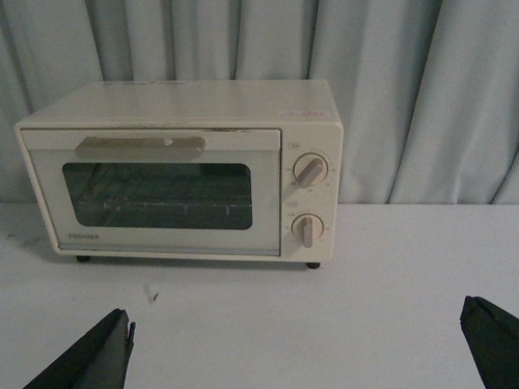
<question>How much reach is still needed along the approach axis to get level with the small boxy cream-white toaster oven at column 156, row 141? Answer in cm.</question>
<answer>30.1</answer>
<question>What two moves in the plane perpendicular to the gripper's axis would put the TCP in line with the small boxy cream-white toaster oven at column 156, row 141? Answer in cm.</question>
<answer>left 9.4 / down 6.3</answer>
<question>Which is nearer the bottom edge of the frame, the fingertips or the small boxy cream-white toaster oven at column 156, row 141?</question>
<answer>the fingertips</answer>
